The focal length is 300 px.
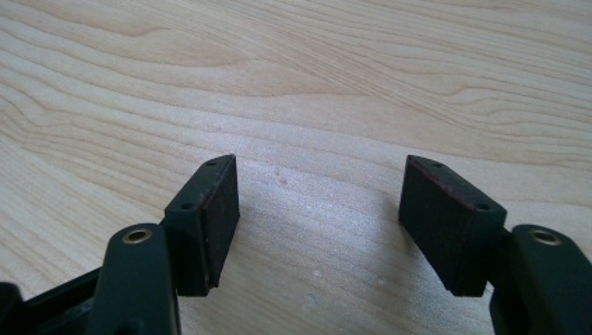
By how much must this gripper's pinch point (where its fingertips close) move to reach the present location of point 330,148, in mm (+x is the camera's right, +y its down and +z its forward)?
(5, -14, 13)

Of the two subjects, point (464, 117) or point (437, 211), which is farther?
point (464, 117)

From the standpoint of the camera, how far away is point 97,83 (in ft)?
0.458

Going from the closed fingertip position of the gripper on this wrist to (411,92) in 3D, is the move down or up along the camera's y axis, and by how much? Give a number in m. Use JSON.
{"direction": "up", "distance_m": 0.041}

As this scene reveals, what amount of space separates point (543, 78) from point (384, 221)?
11.3cm

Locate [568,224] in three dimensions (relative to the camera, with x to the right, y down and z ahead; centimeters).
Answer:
(10.1, 2.1, 11.2)

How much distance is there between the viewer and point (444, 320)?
0.096 meters

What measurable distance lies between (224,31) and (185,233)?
12.7 cm

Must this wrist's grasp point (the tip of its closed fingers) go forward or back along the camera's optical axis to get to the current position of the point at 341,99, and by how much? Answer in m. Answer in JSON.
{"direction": "forward", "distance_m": 0.025}

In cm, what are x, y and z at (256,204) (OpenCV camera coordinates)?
(-1.5, 1.4, 11.4)

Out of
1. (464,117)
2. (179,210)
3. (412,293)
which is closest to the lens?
(179,210)

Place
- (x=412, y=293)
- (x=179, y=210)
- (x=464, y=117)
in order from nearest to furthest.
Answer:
(x=179, y=210) < (x=412, y=293) < (x=464, y=117)

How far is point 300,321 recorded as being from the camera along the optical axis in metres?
0.096

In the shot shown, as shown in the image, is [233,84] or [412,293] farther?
[233,84]

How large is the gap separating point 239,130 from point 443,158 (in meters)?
0.085

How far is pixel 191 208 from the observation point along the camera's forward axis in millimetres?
65

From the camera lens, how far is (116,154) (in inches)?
4.81

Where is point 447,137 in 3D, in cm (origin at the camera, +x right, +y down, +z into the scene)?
(6.5, -1.3, 12.9)

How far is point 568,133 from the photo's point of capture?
0.131 meters

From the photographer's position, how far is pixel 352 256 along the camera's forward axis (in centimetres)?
10.6

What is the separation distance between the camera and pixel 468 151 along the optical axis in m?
0.126

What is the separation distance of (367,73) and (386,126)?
0.031m

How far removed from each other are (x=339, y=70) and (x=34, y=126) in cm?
13.7

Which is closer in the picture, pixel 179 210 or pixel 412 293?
pixel 179 210

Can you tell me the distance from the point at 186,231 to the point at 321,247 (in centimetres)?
5.5

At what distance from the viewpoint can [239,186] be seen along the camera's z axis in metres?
0.117

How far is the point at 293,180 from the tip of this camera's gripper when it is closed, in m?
0.011
